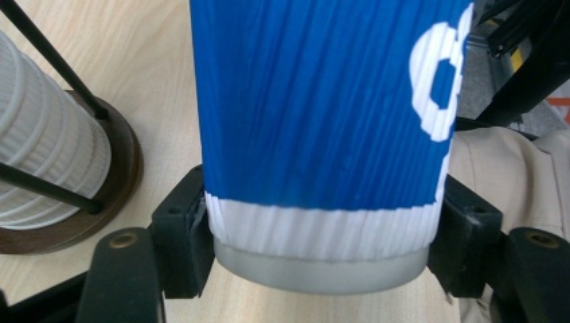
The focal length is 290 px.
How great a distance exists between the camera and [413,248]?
0.06 metres

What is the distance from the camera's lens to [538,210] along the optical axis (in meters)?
0.29

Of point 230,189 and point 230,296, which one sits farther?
point 230,296

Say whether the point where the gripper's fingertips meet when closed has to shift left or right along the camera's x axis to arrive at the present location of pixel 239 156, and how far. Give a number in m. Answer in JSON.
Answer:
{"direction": "left", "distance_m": 0.019}

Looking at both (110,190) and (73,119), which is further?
(110,190)

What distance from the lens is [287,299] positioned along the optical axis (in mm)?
180

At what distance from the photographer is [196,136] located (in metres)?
0.21

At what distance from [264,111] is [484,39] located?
4.967 feet

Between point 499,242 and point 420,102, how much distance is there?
1.49 inches

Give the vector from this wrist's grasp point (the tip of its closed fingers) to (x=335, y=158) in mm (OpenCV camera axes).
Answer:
(0, -8, -59)

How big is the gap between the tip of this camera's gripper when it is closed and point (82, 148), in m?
0.13

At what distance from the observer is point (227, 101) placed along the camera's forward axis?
5.6cm

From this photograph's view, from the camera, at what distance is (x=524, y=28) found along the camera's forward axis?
1.08m

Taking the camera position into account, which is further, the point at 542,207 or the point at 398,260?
the point at 542,207

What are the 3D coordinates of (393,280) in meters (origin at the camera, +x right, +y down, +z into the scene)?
(0.023, 0.025, 0.061)

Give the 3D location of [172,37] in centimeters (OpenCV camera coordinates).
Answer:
(-9.5, -10.4, 24.3)

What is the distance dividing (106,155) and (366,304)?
0.19 m

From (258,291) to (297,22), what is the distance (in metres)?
0.17

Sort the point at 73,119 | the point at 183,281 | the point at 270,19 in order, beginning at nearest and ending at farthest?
the point at 270,19 → the point at 183,281 → the point at 73,119

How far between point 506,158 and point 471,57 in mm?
1057

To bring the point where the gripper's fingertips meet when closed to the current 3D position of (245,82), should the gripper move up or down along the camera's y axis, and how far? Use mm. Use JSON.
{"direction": "up", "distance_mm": 22}

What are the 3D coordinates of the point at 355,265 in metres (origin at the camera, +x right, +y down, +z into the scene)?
(0.014, 0.021, 0.058)

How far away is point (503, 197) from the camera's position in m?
0.30

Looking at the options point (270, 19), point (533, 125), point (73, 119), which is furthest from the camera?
point (533, 125)

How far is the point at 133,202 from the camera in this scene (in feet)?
0.62

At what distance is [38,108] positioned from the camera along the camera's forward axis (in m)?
0.12
